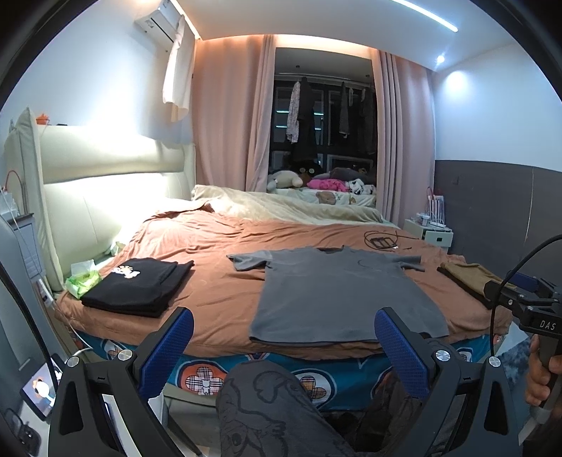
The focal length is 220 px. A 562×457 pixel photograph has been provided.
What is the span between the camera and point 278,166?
300.6cm

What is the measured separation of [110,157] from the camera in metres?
0.900

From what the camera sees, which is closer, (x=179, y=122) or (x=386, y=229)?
(x=386, y=229)

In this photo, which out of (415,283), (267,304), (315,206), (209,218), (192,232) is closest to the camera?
(267,304)

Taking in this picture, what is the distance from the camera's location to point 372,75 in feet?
7.278

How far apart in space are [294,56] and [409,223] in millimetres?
2413

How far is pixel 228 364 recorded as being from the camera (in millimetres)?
461

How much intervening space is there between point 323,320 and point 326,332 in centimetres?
4.6

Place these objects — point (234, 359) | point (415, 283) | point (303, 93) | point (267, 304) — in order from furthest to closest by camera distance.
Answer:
point (303, 93), point (415, 283), point (267, 304), point (234, 359)

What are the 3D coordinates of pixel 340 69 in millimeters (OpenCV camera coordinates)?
(777, -2128, 2255)

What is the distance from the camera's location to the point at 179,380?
443mm

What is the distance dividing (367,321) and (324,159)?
2.881 meters

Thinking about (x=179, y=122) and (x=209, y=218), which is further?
(x=179, y=122)

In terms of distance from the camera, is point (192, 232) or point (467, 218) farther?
point (467, 218)

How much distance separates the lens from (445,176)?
6.142ft

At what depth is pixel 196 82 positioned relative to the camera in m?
1.841

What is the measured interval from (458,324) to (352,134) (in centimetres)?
259.1

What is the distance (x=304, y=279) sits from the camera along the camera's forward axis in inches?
28.52

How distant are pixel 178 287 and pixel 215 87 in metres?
2.090

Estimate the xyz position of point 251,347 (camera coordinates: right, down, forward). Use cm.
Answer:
(-6.7, 26.5, 43.6)

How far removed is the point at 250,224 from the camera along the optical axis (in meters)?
1.431

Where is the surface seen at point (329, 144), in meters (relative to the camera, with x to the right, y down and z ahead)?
(0.707, -1.228, 2.983)

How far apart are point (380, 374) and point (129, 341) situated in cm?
69.4
